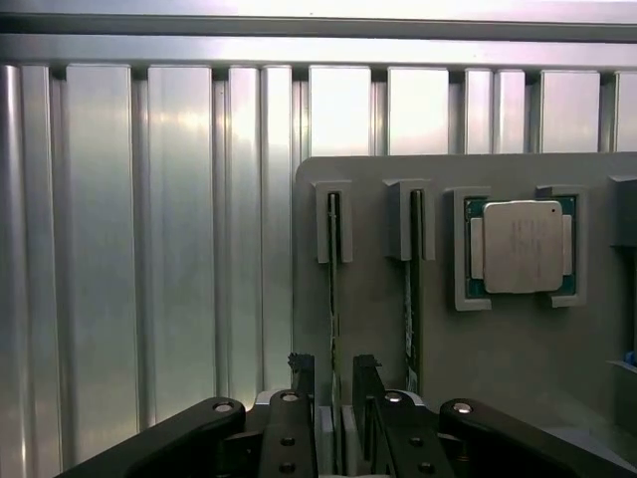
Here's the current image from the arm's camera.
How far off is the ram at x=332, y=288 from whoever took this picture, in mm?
approximately 179 mm
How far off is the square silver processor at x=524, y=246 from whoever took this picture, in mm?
approximately 181 mm
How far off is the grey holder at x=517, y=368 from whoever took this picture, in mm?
approximately 198 mm
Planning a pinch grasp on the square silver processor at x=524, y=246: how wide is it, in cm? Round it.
approximately 4 cm
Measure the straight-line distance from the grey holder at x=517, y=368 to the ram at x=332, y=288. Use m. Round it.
approximately 0.11 m
